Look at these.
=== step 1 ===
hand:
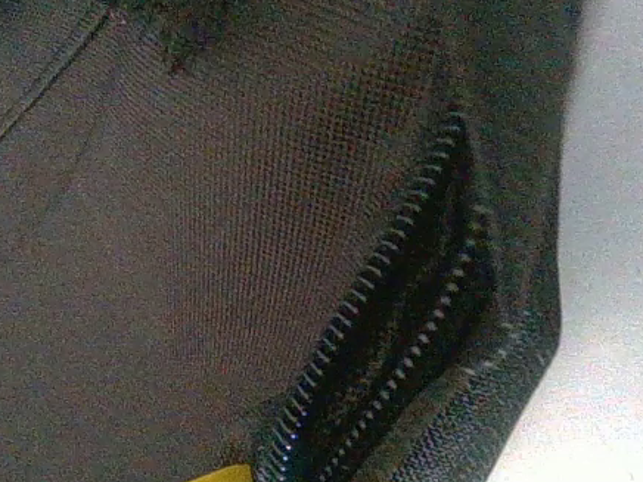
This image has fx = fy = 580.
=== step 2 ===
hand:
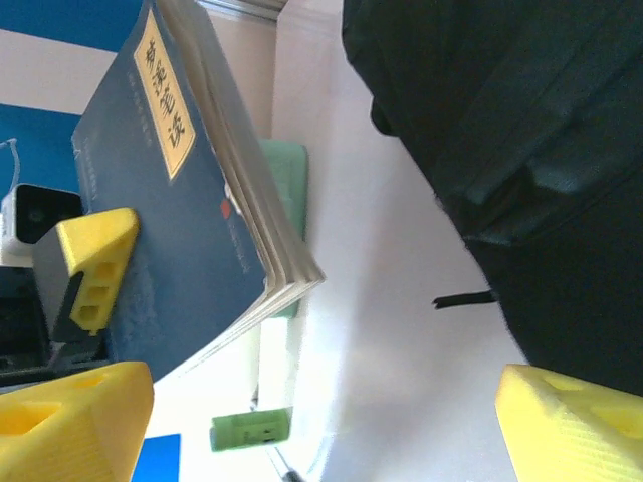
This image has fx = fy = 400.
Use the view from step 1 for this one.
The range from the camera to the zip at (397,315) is 8.3 cm.
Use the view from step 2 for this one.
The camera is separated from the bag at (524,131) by 16.5 cm.
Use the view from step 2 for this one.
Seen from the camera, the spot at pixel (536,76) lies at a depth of 15.4 cm.
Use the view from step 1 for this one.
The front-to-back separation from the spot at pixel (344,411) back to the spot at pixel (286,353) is 4.3 cm.
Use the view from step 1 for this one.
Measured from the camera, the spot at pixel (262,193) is 12.0 cm away.
